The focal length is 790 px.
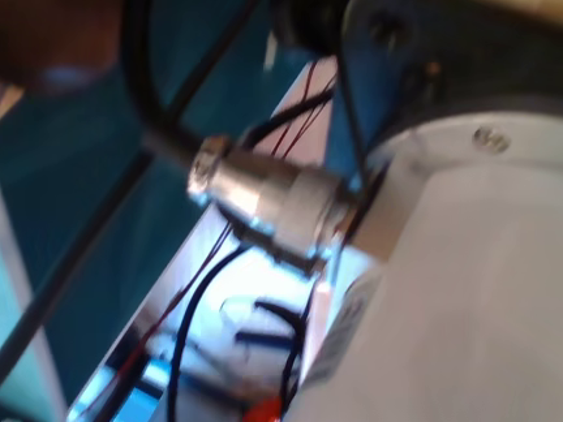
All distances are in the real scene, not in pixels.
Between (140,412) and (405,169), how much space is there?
2644 mm

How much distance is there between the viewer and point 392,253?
20.0 centimetres

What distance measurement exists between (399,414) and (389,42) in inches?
3.64

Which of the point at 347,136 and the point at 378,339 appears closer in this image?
the point at 378,339

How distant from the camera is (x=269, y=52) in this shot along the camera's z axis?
3.803 feet

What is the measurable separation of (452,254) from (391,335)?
0.97 inches

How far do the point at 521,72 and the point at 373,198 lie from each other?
0.158ft

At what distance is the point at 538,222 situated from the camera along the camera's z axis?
18.6cm

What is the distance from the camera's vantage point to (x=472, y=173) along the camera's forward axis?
20.3 cm

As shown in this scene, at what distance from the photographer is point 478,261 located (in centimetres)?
18.2

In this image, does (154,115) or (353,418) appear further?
(154,115)

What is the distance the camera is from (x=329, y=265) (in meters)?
0.24

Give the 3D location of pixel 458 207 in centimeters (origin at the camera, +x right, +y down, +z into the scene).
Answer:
(4.3, -0.1, 19.7)

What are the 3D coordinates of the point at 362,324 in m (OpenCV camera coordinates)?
(0.019, 0.027, 0.186)

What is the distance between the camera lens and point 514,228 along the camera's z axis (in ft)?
0.61

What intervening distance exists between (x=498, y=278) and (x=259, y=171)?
0.07 meters

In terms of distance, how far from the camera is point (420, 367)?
0.17m

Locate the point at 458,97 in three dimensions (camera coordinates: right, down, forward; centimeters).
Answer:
(4.4, -2.9, 20.4)

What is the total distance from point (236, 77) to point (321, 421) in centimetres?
96.9

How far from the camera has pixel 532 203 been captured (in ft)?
0.62

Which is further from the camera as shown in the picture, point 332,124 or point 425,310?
point 332,124
